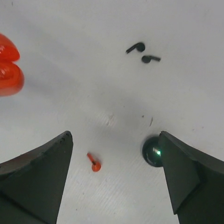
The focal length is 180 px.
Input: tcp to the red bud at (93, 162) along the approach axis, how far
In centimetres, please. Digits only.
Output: 4.6
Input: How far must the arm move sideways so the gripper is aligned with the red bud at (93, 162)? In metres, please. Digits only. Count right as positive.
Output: -0.039
